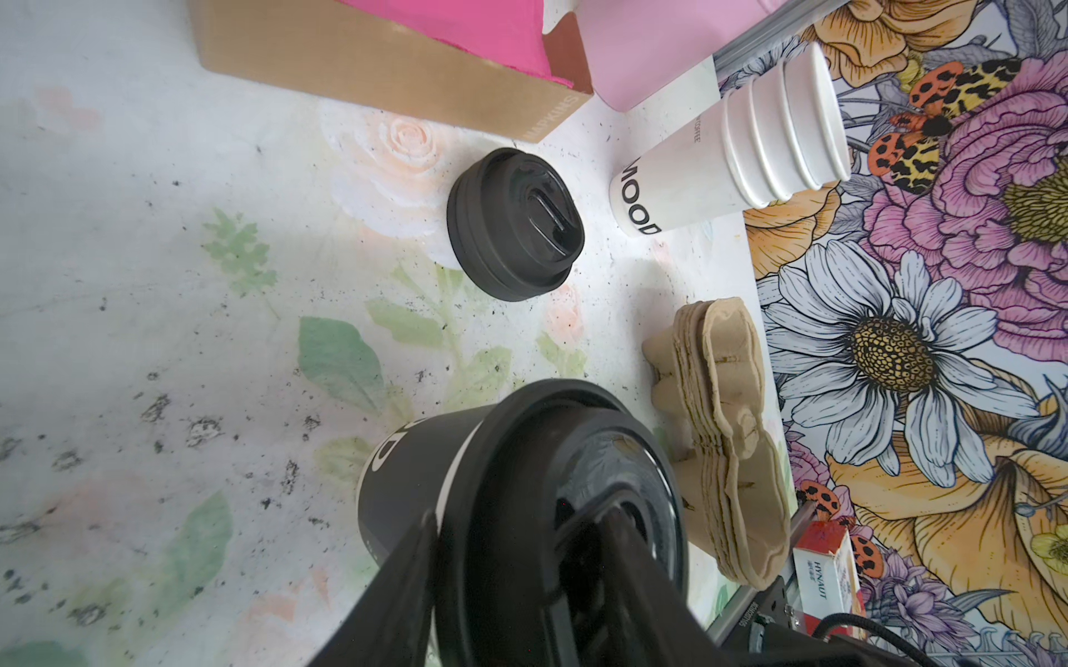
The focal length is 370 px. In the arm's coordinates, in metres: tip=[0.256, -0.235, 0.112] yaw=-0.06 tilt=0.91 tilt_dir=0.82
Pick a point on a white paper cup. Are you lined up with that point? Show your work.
White paper cup: pixel (810, 89)
Going straight down, the gripper lands at: (522, 534)
Offset right in the image ≈ 0.200 m
Offset up in the image ≈ 0.206 m
Image right, in the arm's axes = (cos(yaw), sin(yaw)) = (cos(-0.06), sin(-0.06)) = (0.998, -0.060)
Image up, in the arm's axes = (-sin(yaw), cos(yaw)) = (0.060, 0.998)
Move = offset right × image right + offset up × image up = 0.200 × (0.998, -0.060) + 0.206 × (0.060, 0.998) = (0.212, 0.194) m
New position = tip + move = (0.256, -0.235) + (0.212, 0.194) = (0.468, -0.041) m
Length of the move = √(0.212² + 0.194²) = 0.287 m
Lined up (within 0.02 m)? 0.287 ≥ 0.02, so no
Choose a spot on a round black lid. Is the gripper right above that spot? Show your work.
Round black lid: pixel (517, 234)
Going straight down, the gripper lands at: (522, 534)
Offset right in the image ≈ 0.056 m
Offset up in the image ≈ 0.116 m
Image right, in the arm's axes = (cos(yaw), sin(yaw)) = (cos(-0.06), sin(-0.06)) = (0.998, -0.060)
Image up, in the arm's axes = (-sin(yaw), cos(yaw)) = (0.060, 0.998)
Move = offset right × image right + offset up × image up = 0.056 × (0.998, -0.060) + 0.116 × (0.060, 0.998) = (0.063, 0.112) m
New position = tip + move = (0.256, -0.235) + (0.063, 0.112) = (0.319, -0.123) m
Length of the move = √(0.063² + 0.112²) = 0.129 m
Lined up (within 0.02 m)? 0.129 ≥ 0.02, so no
